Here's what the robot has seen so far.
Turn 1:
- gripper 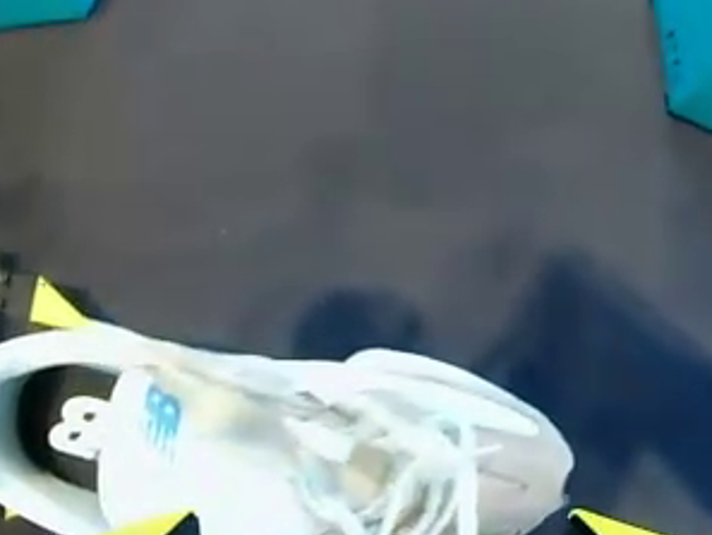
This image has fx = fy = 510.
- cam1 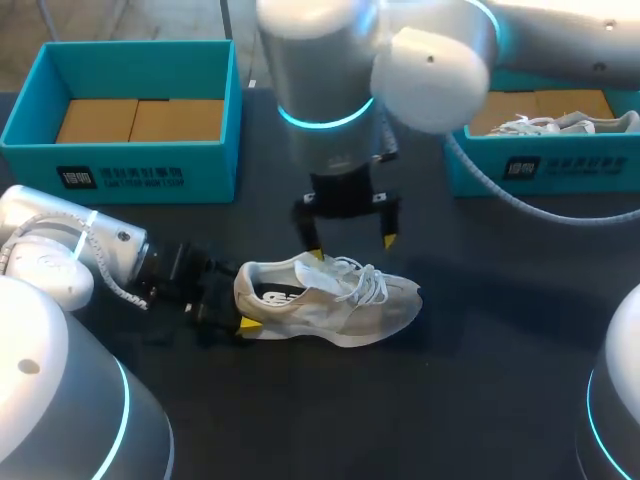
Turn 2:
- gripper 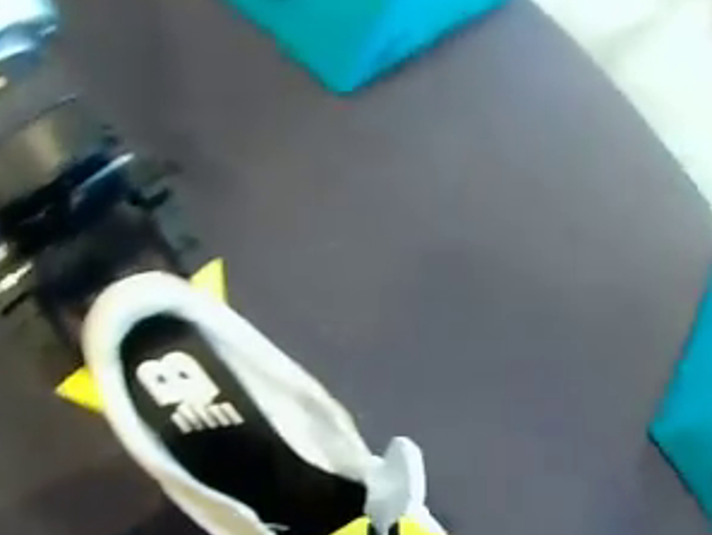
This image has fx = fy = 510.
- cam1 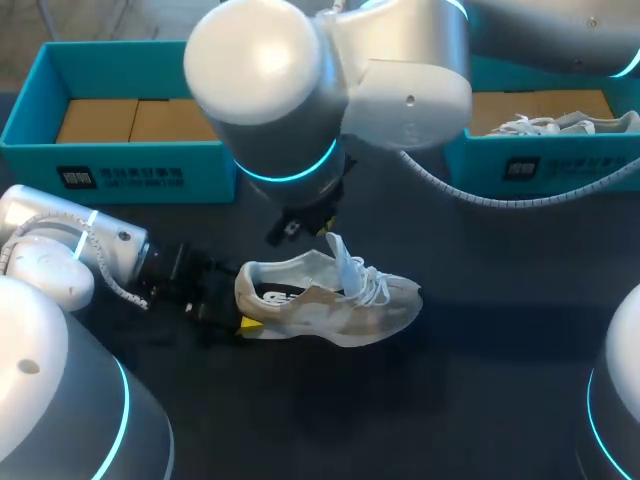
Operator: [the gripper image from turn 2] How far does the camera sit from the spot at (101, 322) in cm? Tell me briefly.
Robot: Looks like 19.6 cm.
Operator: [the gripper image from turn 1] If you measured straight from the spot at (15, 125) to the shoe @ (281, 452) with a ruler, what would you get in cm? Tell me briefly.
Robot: It's about 27.1 cm.
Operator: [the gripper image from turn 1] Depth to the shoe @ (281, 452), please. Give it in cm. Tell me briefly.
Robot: Looks like 16.1 cm.
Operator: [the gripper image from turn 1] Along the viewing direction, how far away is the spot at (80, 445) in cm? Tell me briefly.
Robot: Roughly 19.9 cm.
